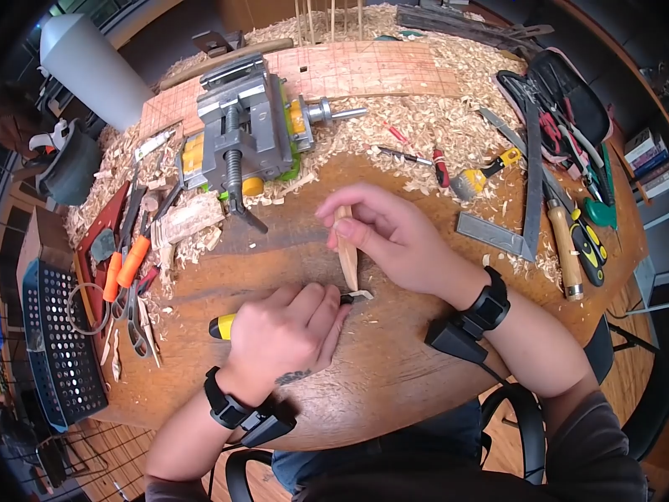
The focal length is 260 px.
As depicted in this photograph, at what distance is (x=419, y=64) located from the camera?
1.022 ft

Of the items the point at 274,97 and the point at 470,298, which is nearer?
the point at 470,298

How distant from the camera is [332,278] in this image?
0.29m

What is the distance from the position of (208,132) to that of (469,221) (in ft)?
1.02

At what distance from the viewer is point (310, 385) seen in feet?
0.87

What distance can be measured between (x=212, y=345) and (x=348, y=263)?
0.20 meters

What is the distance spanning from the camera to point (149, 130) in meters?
0.33

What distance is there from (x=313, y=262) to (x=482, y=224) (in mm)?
211

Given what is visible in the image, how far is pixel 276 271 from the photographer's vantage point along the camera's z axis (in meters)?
0.29

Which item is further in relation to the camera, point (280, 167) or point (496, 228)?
point (496, 228)

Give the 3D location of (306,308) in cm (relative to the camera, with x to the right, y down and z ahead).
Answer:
(-2.4, 4.9, 21.7)

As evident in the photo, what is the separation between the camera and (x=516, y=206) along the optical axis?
0.942 feet

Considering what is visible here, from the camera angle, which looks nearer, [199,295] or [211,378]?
[211,378]

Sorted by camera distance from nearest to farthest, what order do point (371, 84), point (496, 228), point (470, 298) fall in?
point (470, 298)
point (496, 228)
point (371, 84)

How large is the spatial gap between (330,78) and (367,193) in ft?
0.78

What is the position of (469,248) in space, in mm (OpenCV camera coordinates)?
(163, -5, 283)

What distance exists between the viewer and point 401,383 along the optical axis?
0.26 meters

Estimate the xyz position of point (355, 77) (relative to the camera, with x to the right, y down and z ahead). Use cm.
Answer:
(2.7, -25.8, 31.8)

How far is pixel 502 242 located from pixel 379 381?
225 mm

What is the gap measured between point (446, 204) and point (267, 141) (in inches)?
8.52

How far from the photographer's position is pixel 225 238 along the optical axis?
30.9 centimetres

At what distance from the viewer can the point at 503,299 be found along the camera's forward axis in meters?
0.20

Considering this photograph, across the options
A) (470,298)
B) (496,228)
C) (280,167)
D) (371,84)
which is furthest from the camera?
(371,84)
